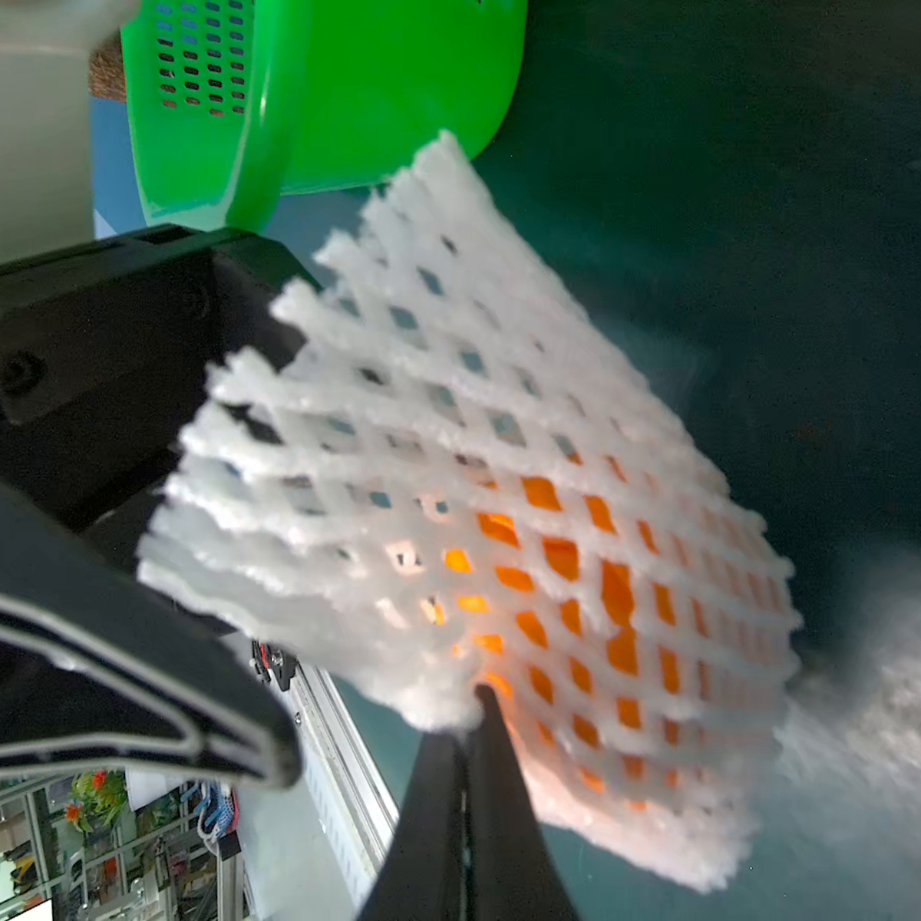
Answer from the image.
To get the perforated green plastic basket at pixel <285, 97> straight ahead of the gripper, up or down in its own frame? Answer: Up.
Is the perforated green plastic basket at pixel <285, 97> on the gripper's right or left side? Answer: Left!
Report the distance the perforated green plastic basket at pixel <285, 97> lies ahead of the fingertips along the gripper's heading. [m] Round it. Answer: Approx. 0.09 metres.
